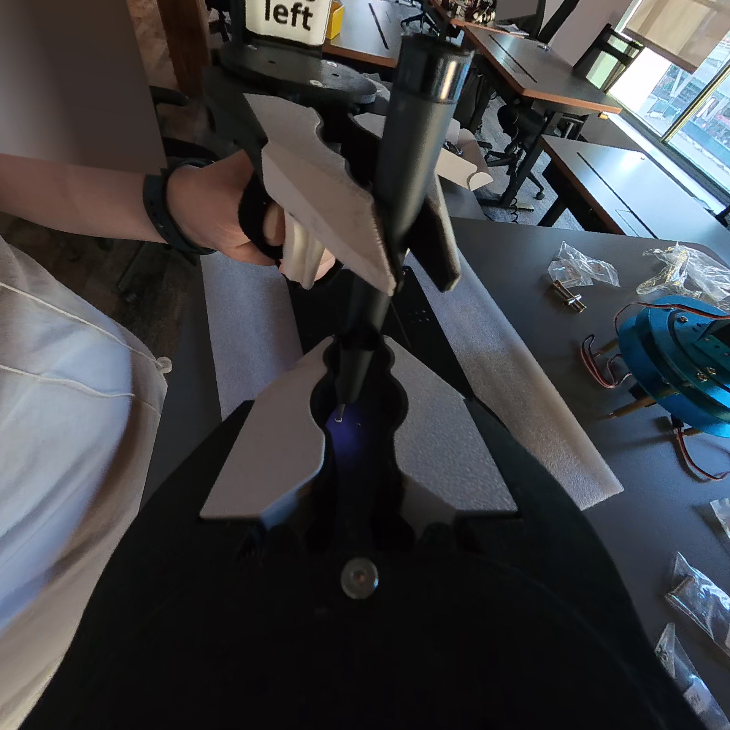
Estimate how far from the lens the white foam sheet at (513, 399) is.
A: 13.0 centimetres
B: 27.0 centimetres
B
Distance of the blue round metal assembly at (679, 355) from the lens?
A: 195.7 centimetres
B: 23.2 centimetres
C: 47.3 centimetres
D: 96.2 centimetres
B
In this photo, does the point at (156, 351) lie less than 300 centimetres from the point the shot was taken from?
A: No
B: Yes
B
